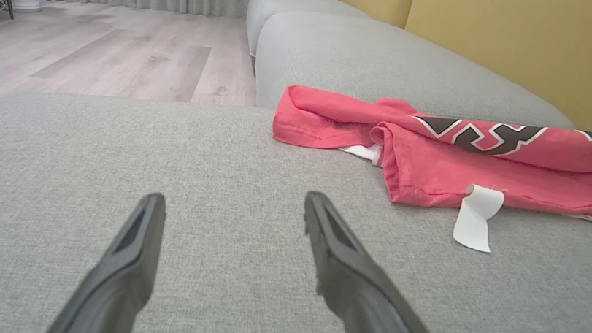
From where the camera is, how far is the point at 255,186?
0.269 m

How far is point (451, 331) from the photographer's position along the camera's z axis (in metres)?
0.196

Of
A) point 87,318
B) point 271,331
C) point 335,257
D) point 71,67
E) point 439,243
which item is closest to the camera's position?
point 87,318

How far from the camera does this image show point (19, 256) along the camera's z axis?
17.5 centimetres

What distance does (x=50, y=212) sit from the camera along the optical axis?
20.7 cm

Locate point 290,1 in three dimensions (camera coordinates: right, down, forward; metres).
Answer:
(-0.032, -0.812, 1.792)

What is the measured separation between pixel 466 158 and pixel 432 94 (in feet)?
1.296

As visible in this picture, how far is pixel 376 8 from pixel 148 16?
2.037 m

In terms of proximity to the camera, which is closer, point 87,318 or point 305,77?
point 87,318

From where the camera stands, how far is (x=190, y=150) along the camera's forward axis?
30.3 centimetres

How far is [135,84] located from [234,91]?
1.442 feet

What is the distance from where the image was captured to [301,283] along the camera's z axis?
201mm

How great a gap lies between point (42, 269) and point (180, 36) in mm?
2514

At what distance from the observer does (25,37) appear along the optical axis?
1873mm

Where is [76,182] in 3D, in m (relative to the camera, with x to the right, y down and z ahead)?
(-0.159, 0.012, 0.237)

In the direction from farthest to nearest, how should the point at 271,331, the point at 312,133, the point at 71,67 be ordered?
the point at 71,67 > the point at 312,133 > the point at 271,331

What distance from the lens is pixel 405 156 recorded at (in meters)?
0.293

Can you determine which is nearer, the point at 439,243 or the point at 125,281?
the point at 125,281

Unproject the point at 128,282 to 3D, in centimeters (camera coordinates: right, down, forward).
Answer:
(-3.5, 2.4, 7.0)

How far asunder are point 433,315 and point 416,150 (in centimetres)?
14.6

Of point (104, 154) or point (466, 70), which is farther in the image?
point (466, 70)

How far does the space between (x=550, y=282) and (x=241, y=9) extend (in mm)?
3631

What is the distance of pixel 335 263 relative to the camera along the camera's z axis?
0.080 meters
